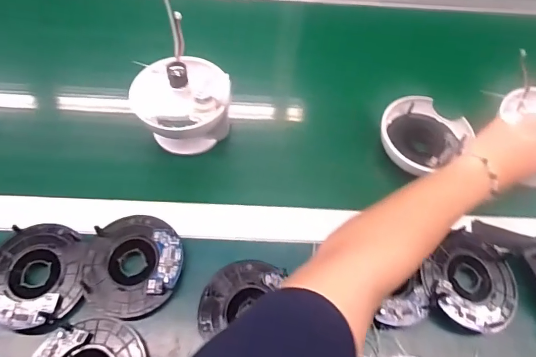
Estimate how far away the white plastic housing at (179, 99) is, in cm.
51.2
